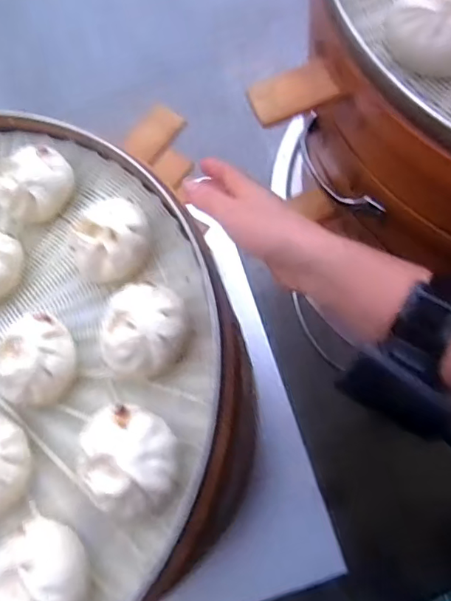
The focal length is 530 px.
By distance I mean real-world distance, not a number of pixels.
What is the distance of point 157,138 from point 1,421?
292mm

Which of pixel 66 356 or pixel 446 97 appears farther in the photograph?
pixel 66 356

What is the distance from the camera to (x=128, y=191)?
1.639ft

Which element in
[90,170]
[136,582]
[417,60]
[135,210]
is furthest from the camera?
[90,170]

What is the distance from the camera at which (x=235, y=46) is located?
5.177 feet

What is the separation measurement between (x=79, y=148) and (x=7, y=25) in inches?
64.21

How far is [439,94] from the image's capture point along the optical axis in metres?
0.366

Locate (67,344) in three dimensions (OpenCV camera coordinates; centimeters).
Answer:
(-12.7, 3.3, 44.1)

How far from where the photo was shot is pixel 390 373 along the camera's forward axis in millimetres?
339

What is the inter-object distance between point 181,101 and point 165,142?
1279 mm

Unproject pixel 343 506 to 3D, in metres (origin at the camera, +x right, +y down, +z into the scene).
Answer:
(0.217, 0.371, 1.039)

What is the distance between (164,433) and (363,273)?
187mm

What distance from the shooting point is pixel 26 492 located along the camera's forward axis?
43.2cm

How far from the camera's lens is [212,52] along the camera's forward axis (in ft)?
5.323

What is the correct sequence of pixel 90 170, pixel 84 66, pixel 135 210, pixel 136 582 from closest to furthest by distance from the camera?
pixel 136 582 < pixel 135 210 < pixel 90 170 < pixel 84 66

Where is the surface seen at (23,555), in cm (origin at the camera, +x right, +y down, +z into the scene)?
(-13.5, 16.7, 38.6)

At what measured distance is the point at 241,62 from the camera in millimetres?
1574

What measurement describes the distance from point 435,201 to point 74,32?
1.744m

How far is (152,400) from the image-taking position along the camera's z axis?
1.449ft

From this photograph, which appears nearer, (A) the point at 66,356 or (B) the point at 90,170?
(A) the point at 66,356

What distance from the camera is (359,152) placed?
0.434 metres

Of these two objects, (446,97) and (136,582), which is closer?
(446,97)

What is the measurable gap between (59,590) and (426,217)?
371 millimetres
